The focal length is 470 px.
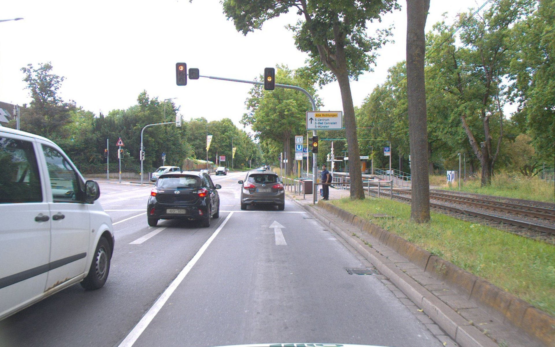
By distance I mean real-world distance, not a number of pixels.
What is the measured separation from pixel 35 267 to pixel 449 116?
38.8 metres

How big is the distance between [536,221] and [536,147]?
19.0 meters

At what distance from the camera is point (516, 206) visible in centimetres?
2160

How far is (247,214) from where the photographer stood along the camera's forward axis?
1673cm

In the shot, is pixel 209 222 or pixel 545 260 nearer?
pixel 545 260

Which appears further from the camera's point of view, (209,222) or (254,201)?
(254,201)

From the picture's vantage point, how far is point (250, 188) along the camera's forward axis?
57.7ft

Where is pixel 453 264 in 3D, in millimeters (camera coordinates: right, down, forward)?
(2165, 1123, 5893)

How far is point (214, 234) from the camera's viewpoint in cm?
1123

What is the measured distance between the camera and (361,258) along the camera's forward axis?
8.40 metres

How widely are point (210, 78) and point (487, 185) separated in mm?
18214

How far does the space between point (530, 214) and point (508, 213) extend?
2.55 feet

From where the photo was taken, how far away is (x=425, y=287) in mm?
5747

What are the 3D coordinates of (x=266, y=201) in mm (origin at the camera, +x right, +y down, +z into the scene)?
(-606, 1120, 17760)

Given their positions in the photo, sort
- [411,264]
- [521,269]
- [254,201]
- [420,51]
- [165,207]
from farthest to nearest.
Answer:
[254,201], [165,207], [420,51], [411,264], [521,269]

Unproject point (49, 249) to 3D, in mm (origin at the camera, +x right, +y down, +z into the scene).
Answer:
(-2243, 724, 4506)

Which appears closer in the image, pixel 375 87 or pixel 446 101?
pixel 446 101

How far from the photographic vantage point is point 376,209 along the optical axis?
1395cm

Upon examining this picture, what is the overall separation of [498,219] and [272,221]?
303 inches

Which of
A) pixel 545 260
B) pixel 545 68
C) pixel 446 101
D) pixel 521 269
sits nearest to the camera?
pixel 521 269

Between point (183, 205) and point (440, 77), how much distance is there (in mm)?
30489

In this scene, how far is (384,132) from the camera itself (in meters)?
63.7

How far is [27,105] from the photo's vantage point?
52.7m
